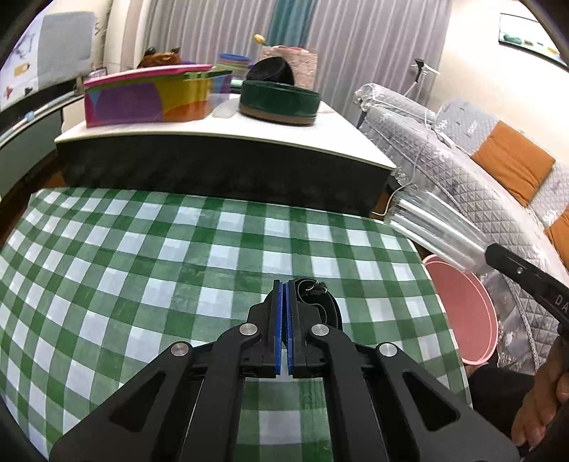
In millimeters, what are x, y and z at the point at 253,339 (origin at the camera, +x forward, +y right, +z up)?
(74, -12, -40)

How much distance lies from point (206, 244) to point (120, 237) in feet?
0.388

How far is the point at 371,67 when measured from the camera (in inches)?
61.18

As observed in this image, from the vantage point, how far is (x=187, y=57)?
142.4 centimetres

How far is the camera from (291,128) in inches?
12.40

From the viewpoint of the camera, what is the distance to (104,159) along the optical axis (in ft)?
0.796

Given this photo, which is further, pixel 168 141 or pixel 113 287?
pixel 168 141

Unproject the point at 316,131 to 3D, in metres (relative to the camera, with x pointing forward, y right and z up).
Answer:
(0.328, 0.051, 0.163)

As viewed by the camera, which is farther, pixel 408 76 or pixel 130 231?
pixel 408 76

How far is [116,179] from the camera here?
0.884ft

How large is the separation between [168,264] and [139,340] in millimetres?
91

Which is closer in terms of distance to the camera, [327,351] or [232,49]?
[327,351]

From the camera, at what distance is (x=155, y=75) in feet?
0.661

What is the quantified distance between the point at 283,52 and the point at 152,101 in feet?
1.953

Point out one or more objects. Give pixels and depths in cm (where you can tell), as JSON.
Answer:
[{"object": "green checked tablecloth", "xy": [177, 256], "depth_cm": 22.3}, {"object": "dark green round tin", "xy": [279, 103], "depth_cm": 29.7}, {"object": "white-topped low table", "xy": [227, 131], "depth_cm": 25.7}, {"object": "black coiled band", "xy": [322, 302]}, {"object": "colourful box", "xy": [149, 95], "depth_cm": 22.4}]

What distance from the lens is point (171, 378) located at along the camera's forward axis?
0.163 ft

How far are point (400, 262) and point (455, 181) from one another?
64.0 centimetres

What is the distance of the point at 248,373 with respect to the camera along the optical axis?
0.210 feet
